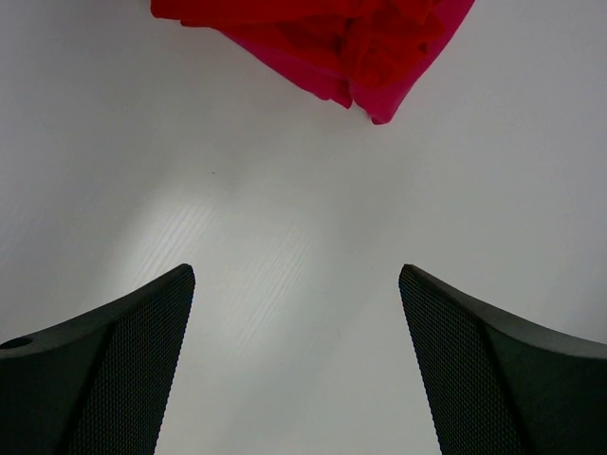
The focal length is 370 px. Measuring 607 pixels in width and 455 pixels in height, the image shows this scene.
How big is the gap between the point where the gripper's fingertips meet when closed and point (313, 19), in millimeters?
182

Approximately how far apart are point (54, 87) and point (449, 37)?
30.8 cm

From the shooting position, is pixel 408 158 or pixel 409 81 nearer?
pixel 409 81

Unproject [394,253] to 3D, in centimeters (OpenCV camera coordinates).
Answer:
(9.4, 2.5, 39.3)

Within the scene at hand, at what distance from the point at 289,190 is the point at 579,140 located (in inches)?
14.83

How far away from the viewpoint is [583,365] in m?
0.055

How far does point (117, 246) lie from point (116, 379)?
0.232 meters

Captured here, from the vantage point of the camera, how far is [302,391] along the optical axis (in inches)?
15.61

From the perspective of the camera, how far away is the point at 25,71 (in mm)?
244

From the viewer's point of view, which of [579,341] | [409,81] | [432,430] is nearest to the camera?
[579,341]

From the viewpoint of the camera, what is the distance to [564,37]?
1.318 ft

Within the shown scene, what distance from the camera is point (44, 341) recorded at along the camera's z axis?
0.077 metres

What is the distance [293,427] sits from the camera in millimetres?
406

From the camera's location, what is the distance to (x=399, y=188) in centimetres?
37.5

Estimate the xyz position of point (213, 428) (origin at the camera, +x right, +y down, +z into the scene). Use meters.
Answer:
(-0.091, 0.199, 0.369)

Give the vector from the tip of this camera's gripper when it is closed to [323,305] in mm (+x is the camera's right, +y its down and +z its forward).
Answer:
(23, 59, 229)

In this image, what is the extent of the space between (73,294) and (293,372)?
0.219 metres

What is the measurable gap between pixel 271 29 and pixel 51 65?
151 mm

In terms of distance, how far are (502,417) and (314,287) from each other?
0.293 meters

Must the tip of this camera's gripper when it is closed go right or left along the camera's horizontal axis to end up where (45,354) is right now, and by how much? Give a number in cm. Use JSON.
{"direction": "left", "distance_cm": 4.4}

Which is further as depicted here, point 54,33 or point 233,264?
point 233,264

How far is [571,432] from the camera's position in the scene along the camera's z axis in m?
0.062

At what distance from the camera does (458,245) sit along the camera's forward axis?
16.69 inches

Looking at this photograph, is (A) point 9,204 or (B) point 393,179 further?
(B) point 393,179

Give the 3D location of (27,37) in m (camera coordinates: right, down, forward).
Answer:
(-0.181, -0.125, 0.240)

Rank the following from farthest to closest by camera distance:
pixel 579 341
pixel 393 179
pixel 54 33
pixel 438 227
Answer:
pixel 438 227, pixel 393 179, pixel 54 33, pixel 579 341

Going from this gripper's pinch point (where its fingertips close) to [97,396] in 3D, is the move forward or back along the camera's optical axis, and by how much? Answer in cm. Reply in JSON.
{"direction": "back", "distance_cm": 7.0}
